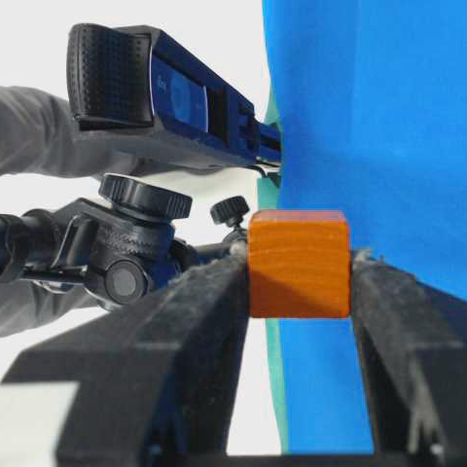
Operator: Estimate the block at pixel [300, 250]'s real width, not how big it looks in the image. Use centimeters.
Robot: 2.4 cm
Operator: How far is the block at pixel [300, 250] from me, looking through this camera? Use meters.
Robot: 0.151 m
